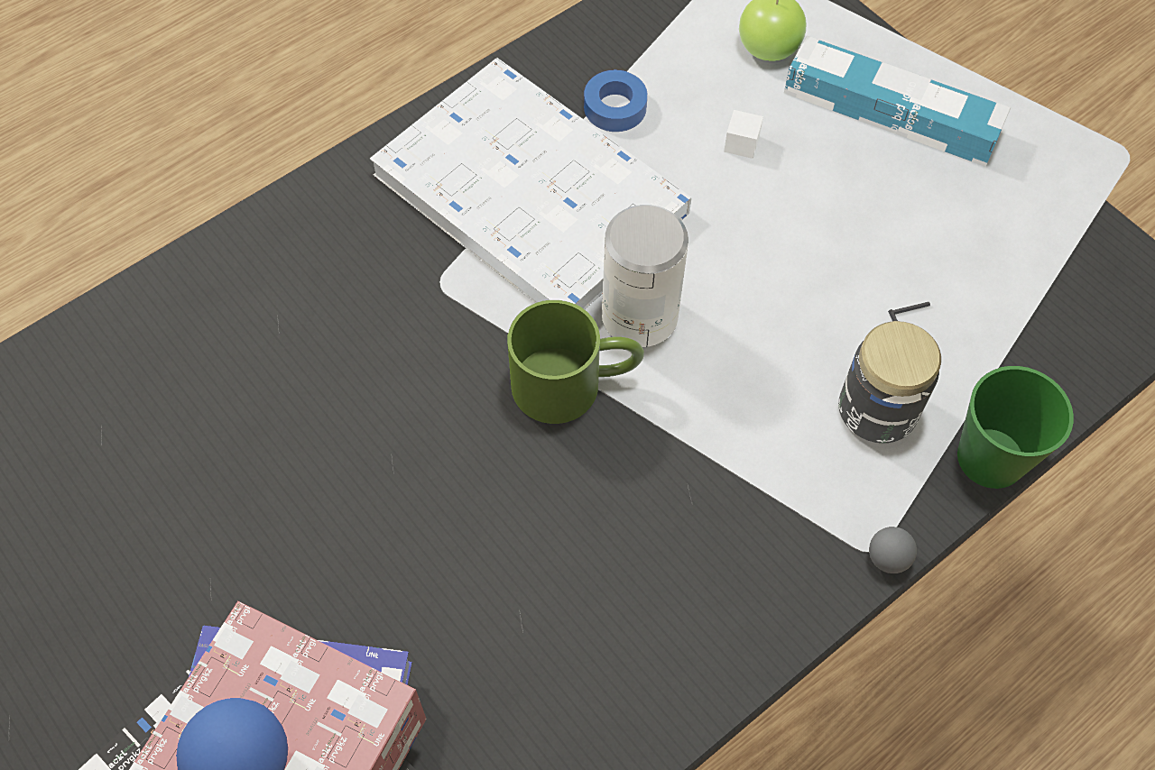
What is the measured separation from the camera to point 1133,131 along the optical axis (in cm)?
235.7

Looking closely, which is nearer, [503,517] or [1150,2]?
[503,517]

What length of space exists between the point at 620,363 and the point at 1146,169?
1596mm

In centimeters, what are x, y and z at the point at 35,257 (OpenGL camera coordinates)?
(-90.7, 21.4, -221.4)

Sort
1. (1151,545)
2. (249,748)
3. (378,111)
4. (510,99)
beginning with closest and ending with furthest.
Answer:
1. (249,748)
2. (510,99)
3. (1151,545)
4. (378,111)

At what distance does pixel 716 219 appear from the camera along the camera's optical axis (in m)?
1.20

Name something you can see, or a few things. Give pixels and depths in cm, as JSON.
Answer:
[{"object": "can", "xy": [643, 273], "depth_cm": 102.8}, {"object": "jar", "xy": [890, 381], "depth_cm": 100.9}]

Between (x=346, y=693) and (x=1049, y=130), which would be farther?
(x=1049, y=130)

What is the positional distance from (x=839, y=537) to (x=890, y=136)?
1.362 feet

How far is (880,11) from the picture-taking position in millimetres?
2495

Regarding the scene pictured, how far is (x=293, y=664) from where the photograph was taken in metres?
0.88

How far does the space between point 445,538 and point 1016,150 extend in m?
0.65

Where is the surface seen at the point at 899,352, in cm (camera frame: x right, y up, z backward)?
(24.8, 2.5, -102.1)

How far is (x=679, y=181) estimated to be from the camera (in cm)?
121.8

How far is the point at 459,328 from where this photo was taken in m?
1.14

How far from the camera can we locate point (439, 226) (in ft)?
3.91

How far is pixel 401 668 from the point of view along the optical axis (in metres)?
0.95

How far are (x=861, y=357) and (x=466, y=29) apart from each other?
1.64 meters
